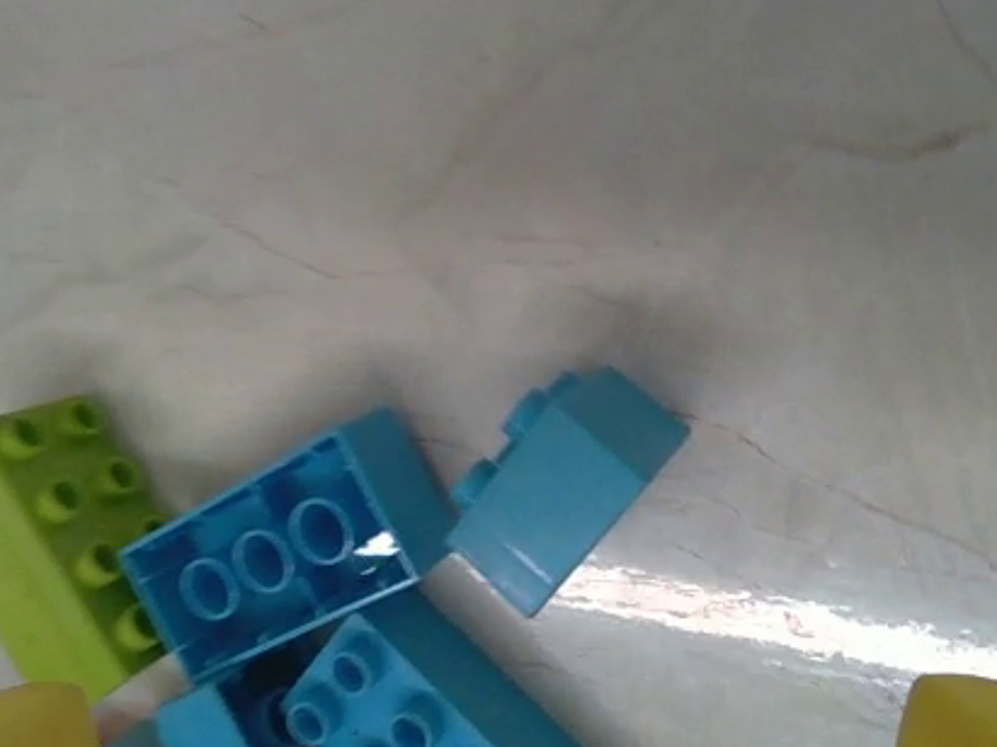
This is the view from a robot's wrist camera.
<question>Splitting the image with a vertical line between the light blue lego @ (340, 525) and the lime green brick @ (35, 500), is the light blue lego @ (340, 525) in the right or left part?</question>
<answer>right</answer>
<question>If the light blue lego @ (340, 525) were turned to face the lime green brick @ (35, 500), would it be facing to the left or right in the photo?</question>
<answer>left</answer>
